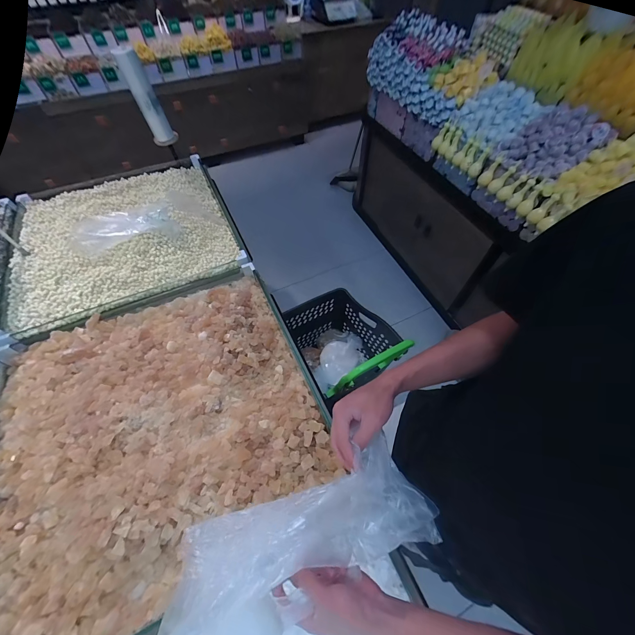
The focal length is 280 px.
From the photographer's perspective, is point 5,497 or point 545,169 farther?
point 545,169

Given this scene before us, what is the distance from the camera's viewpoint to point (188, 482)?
60.8 centimetres

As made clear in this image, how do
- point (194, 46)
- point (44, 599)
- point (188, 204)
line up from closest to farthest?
point (44, 599), point (188, 204), point (194, 46)

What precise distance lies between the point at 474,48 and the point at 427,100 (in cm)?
29.0

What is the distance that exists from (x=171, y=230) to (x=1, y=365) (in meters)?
0.623

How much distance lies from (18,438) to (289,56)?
263.1 centimetres

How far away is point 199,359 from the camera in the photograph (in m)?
0.784

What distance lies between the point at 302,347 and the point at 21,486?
106.7cm

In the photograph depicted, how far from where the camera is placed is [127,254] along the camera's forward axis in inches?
37.87

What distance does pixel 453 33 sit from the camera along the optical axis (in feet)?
4.481

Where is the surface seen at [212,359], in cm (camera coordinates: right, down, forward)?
(-29.2, 11.8, 76.9)

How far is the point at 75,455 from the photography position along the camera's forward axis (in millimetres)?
605

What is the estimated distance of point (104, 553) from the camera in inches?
20.86

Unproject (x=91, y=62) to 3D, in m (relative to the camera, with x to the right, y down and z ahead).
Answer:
(-1.493, -1.688, 1.837)

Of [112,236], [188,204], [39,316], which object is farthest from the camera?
[188,204]

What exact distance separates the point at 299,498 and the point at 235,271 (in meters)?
0.759

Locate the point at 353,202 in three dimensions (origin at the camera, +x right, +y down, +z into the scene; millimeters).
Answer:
(338, -1068, 2589)

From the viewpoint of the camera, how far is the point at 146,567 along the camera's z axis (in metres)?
0.554

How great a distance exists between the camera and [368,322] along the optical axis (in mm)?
1193

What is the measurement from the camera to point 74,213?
109.4cm

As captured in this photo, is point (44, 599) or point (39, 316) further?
point (39, 316)

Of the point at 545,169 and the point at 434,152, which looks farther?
the point at 434,152

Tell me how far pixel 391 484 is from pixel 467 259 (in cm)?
129.7
